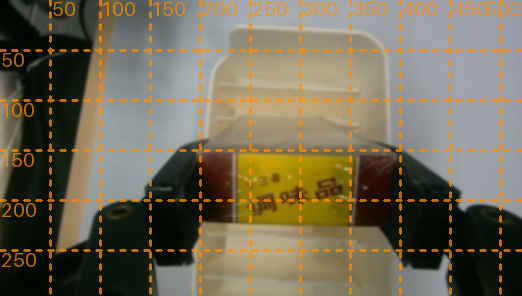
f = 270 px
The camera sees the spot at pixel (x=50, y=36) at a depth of 47.3 cm.
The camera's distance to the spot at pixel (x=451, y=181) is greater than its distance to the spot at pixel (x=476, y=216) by 21.7 cm.
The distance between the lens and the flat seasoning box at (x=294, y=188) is 8.0 cm.
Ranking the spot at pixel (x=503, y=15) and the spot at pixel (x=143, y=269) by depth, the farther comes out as the spot at pixel (x=503, y=15).
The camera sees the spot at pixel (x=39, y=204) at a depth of 30.4 cm.
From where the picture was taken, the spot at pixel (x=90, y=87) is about 30.0 cm away.
